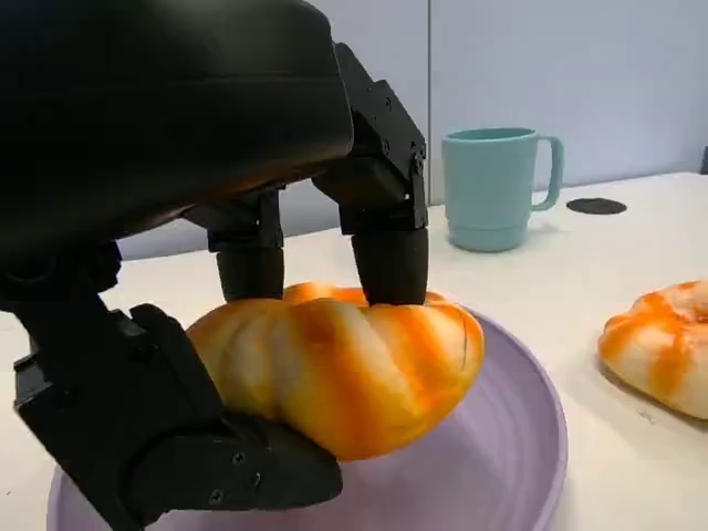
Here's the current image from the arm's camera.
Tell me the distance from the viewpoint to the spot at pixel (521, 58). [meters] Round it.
About 0.40 meters from the camera.

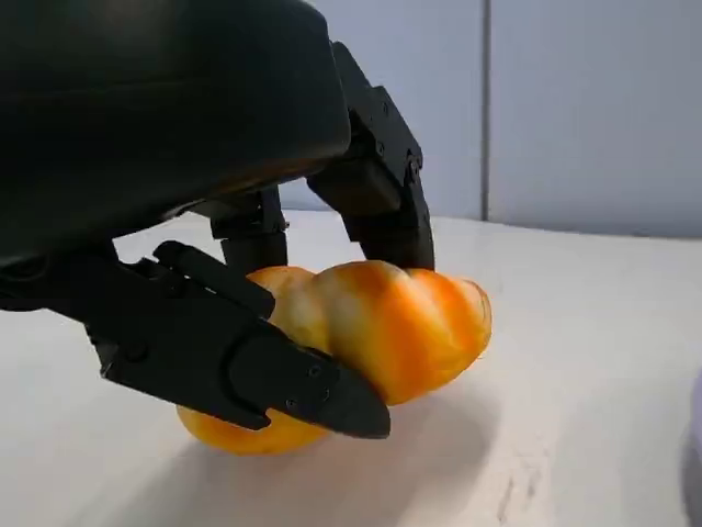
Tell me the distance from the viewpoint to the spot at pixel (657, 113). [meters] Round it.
About 0.32 meters from the camera.

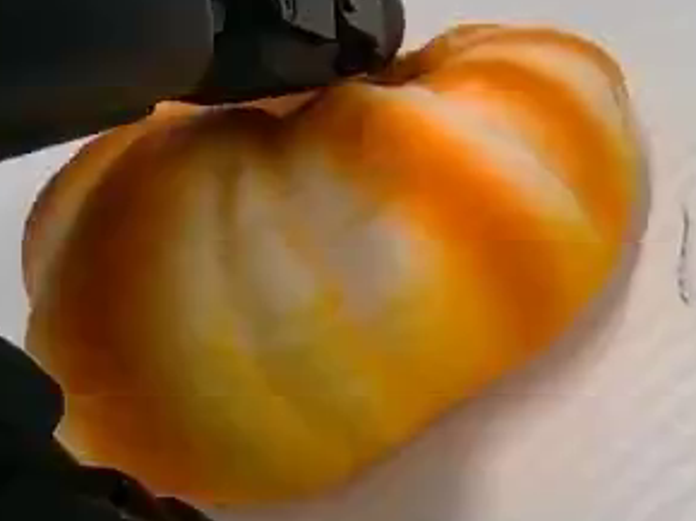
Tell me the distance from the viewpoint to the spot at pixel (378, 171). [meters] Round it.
About 0.14 meters from the camera.

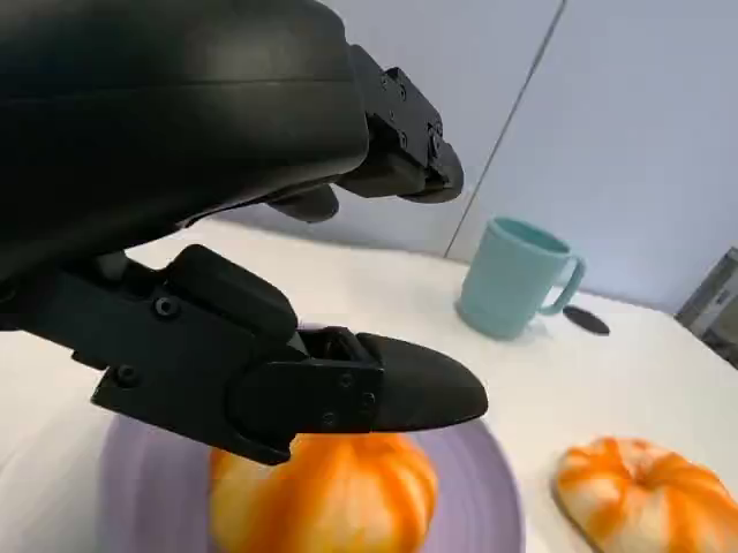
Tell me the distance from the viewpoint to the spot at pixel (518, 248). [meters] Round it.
About 0.34 meters from the camera.

